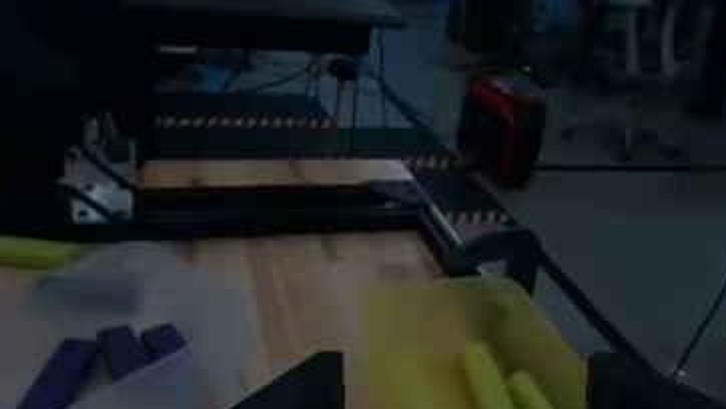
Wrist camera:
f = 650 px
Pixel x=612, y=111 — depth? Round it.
12 feet.

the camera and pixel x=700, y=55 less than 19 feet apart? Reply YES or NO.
YES.

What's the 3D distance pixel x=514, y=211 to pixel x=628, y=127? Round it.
4 feet.

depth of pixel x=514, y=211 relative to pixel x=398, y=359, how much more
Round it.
7 feet.

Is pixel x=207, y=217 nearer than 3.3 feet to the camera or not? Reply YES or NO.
YES.

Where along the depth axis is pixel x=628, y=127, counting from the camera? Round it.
11 feet.

